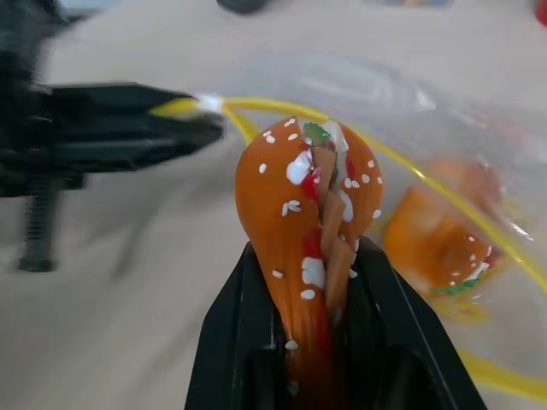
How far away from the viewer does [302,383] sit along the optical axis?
0.195 feet

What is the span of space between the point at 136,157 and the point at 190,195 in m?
0.087

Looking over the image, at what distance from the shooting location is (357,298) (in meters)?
0.064

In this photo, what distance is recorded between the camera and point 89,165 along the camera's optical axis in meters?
0.137

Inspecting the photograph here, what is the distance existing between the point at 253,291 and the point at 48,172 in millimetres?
117

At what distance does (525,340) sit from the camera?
0.135 m

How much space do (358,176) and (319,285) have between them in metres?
0.027

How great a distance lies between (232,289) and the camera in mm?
69

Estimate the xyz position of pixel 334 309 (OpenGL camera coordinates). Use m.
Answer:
(0.012, -0.019, -0.063)

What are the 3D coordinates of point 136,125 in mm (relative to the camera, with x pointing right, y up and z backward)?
(-50, 31, -128)

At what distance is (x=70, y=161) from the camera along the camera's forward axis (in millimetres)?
133

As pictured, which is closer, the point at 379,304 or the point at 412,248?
the point at 379,304

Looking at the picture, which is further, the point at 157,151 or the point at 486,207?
the point at 486,207

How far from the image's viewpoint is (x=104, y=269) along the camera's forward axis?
0.197 metres

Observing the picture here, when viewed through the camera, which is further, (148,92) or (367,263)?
(148,92)

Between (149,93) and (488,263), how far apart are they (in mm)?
169

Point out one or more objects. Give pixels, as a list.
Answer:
- clear plastic bag (444, 111)

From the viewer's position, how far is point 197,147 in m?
0.140
